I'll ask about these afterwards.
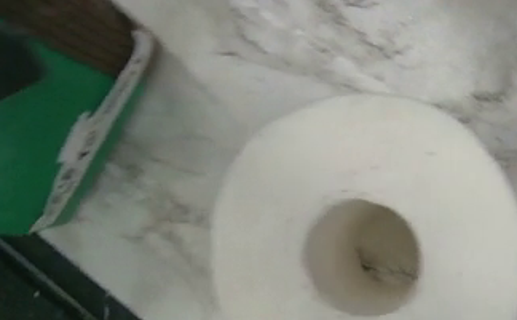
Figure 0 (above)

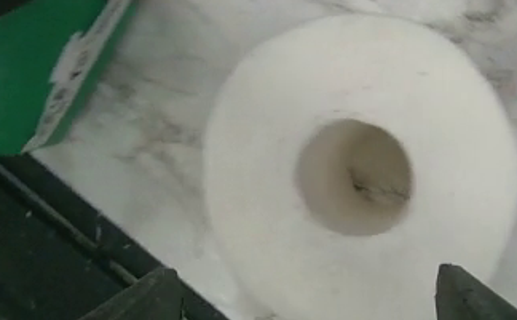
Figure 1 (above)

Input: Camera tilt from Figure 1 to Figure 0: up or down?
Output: up
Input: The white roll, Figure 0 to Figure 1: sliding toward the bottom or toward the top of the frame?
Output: toward the top
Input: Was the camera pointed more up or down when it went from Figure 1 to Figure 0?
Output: up
